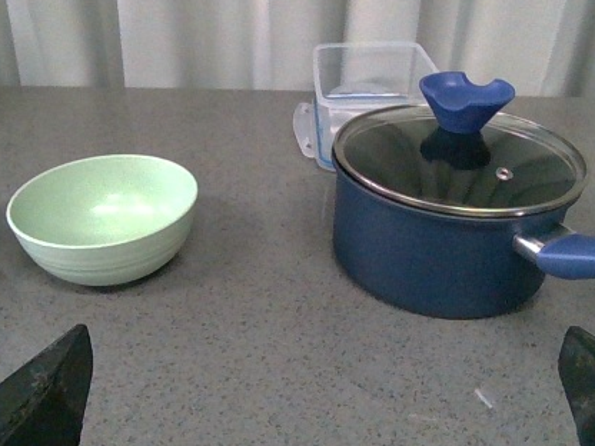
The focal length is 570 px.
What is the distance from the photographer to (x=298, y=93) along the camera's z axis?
2.481ft

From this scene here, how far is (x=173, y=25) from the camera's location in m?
0.727

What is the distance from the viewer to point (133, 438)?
0.297m

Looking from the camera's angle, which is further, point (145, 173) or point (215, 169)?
point (215, 169)

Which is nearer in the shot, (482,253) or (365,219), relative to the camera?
(482,253)

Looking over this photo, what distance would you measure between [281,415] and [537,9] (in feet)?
2.032

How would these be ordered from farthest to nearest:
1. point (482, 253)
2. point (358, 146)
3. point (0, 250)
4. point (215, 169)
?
point (215, 169) > point (0, 250) > point (358, 146) > point (482, 253)

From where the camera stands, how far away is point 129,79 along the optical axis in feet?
2.521

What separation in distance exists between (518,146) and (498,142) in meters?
0.013

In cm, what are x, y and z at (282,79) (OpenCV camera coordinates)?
(-2.1, -19.4, 76.4)

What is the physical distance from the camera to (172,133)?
25.14 inches

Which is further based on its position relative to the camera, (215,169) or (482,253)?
(215,169)

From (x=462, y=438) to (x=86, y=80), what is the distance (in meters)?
0.676

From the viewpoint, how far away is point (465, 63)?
2.516 feet

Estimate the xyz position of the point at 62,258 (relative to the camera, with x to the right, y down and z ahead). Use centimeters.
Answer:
(-15.0, 2.2, 35.6)

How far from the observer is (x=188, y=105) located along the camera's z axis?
28.28 inches

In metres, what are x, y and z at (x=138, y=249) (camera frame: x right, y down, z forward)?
(-0.105, 0.017, 0.369)

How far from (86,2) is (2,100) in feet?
0.563

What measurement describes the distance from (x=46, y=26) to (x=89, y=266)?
0.493 meters

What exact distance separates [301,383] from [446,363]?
0.296 feet

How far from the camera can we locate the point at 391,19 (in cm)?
70.7

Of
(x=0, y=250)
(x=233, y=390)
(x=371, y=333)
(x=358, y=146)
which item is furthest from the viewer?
(x=0, y=250)

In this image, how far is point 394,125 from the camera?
0.429m
